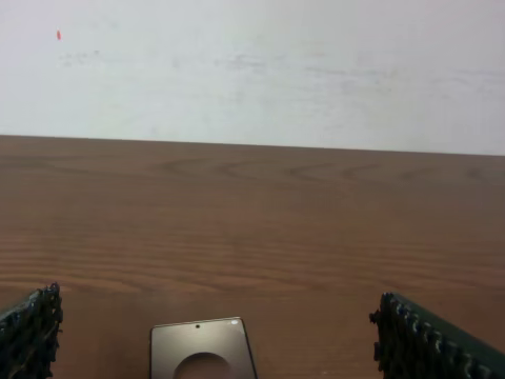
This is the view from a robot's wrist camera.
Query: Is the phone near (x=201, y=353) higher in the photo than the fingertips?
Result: No.
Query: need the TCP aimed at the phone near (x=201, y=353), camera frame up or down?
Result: Down.
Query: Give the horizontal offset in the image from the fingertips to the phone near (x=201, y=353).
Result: Left by 0.018 meters.
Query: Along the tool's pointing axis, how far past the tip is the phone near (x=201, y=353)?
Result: 0.111 meters.
